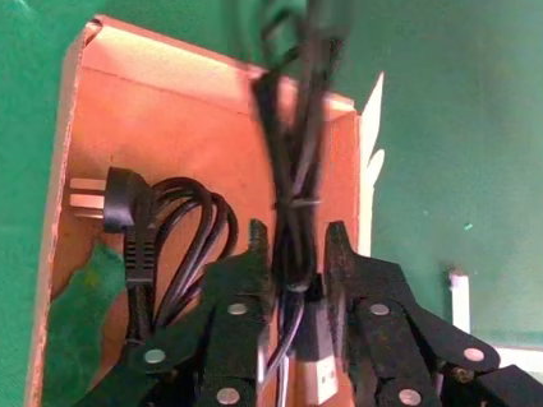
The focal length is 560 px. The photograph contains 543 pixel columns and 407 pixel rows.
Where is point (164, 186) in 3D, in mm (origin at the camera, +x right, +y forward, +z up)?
(-60, 312, 9)

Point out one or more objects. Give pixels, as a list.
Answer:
- glossy black power cord (166, 223)

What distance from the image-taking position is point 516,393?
0.297 ft

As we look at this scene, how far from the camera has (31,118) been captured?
29.5 cm

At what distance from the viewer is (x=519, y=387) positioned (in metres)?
0.092

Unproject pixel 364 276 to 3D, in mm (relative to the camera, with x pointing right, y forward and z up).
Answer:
(21, 124, -16)

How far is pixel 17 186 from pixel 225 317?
21.7 cm

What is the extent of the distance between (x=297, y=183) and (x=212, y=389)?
6.8 cm

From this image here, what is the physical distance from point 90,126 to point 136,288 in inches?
3.78

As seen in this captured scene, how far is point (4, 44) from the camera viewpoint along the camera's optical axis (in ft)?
0.961

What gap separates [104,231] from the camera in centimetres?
30.3

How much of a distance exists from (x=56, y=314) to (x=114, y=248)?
0.047 metres

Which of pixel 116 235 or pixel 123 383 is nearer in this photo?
pixel 123 383

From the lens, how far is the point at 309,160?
14.4 cm

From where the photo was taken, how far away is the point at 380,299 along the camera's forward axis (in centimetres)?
11.4

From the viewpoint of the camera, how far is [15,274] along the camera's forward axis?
277 mm

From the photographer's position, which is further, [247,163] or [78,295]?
[247,163]

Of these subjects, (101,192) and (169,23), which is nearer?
(101,192)
